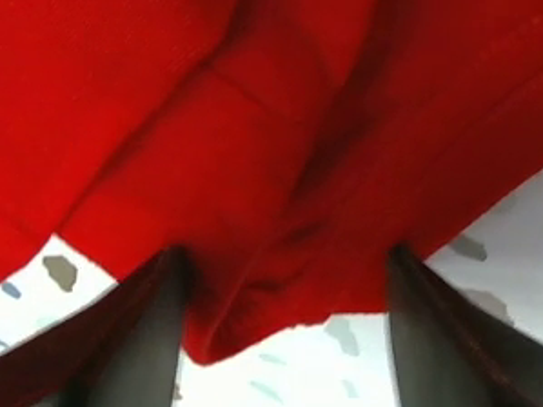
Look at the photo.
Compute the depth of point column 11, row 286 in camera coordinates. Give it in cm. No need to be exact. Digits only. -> 23
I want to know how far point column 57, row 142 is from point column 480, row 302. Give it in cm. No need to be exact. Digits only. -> 10
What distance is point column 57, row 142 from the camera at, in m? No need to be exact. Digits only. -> 0.15
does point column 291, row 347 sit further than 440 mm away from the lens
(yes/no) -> no
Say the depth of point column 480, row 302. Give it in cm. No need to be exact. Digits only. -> 15
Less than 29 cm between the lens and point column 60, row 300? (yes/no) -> yes
